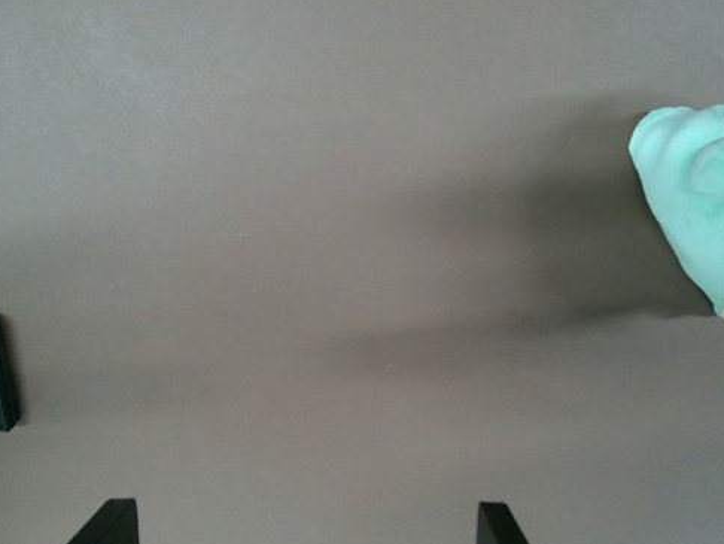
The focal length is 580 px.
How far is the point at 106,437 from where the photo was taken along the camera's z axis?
1.294 ft

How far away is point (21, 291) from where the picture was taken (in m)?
0.367

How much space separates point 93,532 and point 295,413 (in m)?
0.266

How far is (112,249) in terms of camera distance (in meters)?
0.360

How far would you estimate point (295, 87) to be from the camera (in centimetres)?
33.6

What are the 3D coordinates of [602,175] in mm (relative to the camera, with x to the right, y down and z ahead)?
(143, -57, 348)

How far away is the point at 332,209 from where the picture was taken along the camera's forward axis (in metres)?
0.354

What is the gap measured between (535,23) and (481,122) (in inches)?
2.33

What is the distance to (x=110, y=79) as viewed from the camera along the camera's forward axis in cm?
33.5

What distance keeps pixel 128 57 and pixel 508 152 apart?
8.89 inches

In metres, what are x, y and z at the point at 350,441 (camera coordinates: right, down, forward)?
(-0.008, 0.118, 0.394)

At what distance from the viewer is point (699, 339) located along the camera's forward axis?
0.374m

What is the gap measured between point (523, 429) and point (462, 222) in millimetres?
151

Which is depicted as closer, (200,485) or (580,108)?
(580,108)

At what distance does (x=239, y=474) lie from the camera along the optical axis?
401mm

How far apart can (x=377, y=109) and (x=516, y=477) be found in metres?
0.266

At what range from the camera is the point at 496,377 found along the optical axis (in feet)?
1.251

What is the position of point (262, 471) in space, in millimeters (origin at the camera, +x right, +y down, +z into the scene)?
(-70, 142, 401)

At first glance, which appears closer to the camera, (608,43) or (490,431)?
(608,43)

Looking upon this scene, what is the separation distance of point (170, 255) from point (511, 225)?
21.2cm
